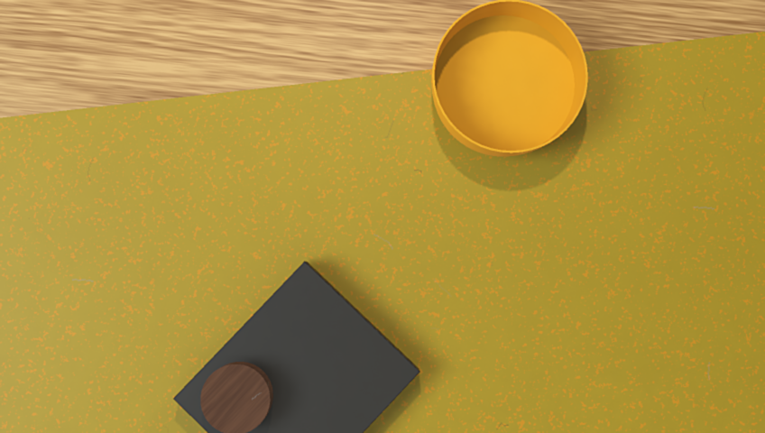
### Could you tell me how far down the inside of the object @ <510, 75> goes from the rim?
0.7 inches.

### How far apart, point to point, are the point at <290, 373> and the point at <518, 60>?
7.8 inches.

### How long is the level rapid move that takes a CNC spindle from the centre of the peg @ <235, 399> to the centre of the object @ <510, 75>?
8.2 inches.

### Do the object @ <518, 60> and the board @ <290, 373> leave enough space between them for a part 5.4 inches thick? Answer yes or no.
No.

